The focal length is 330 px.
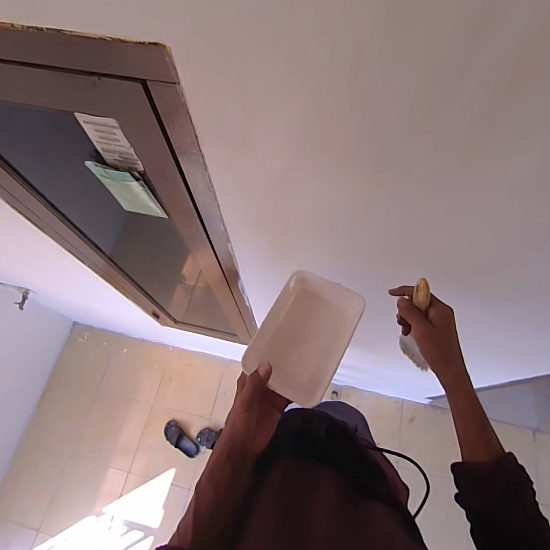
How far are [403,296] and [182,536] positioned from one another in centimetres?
42.6

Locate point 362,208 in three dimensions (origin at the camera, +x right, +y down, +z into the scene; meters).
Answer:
(0.314, -0.237, 1.187)

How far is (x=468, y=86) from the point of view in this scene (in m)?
0.809

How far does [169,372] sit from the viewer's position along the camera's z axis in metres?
2.345

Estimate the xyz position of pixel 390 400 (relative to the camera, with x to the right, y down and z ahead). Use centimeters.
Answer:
(74.6, 81.1, 212.7)

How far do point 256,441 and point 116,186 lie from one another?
1.818 ft

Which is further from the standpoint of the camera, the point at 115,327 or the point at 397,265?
the point at 115,327

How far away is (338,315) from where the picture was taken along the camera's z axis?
1.568 feet

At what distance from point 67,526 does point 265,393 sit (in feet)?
8.401

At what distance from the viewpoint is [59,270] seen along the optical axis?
7.009ft

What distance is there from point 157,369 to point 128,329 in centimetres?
36.4

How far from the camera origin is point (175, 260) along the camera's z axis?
263.7 centimetres

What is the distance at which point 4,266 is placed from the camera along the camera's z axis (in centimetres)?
185.3

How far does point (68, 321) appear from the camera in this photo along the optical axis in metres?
2.399

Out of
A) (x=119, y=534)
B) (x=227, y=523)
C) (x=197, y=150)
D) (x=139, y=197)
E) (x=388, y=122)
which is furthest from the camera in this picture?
(x=119, y=534)

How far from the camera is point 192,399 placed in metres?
2.267

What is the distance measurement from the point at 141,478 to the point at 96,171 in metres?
2.238

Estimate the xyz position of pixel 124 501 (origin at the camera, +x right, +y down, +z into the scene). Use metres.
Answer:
(-0.969, 1.458, 2.124)

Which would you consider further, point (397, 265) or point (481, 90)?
point (397, 265)

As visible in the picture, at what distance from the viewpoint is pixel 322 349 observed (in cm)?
47.2

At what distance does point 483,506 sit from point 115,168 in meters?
0.763

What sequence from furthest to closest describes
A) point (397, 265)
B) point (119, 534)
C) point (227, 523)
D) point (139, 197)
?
1. point (119, 534)
2. point (397, 265)
3. point (139, 197)
4. point (227, 523)
